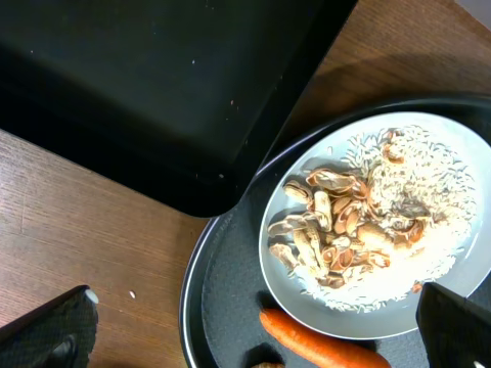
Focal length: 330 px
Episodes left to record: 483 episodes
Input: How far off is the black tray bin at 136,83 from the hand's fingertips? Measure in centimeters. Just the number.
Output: 17.1
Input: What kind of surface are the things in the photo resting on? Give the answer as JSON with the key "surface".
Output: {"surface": "brown wooden surface"}
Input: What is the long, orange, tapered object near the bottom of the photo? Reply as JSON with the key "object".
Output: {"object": "carrot"}
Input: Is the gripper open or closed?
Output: The gripper is open.
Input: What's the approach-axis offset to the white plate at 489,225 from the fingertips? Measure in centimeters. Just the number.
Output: 14.4
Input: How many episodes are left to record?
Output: There are 483 episodes left to record.
